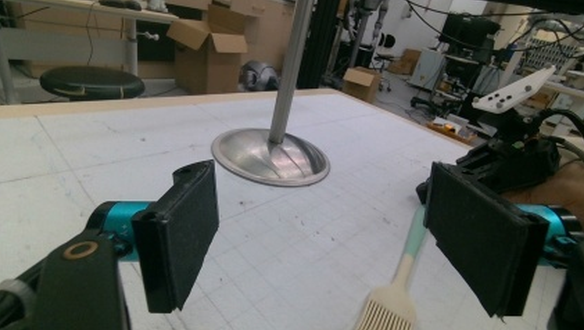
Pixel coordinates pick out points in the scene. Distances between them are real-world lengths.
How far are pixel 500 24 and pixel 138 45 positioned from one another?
3566 millimetres

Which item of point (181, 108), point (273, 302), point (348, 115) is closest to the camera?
point (273, 302)

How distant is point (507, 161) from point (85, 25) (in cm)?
223.6

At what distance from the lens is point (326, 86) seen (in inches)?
140.13

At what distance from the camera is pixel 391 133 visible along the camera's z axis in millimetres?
561

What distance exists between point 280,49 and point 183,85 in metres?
1.228

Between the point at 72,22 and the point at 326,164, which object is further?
the point at 72,22

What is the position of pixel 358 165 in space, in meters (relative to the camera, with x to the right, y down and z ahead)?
(0.090, 0.001, 0.408)

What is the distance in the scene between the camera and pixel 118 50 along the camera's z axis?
174.1 cm

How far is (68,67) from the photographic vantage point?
1097 mm

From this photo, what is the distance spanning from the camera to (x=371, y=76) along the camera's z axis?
9.299ft

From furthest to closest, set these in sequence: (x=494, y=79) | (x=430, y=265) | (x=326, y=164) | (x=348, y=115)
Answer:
1. (x=494, y=79)
2. (x=348, y=115)
3. (x=326, y=164)
4. (x=430, y=265)

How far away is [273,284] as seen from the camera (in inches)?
8.20

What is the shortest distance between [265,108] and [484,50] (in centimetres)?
353.0

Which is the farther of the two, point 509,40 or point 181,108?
point 509,40

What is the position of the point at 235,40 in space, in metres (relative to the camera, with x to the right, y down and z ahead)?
(-0.402, -0.880, 2.127)

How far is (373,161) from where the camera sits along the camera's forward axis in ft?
1.413

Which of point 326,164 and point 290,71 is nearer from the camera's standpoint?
point 290,71

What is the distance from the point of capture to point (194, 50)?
2198mm

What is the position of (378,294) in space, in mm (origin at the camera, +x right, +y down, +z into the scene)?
(63, 95, 220)

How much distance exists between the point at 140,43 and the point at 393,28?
3379mm

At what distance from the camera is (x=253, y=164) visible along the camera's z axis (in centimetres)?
33.7

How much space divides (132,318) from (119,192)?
125 millimetres
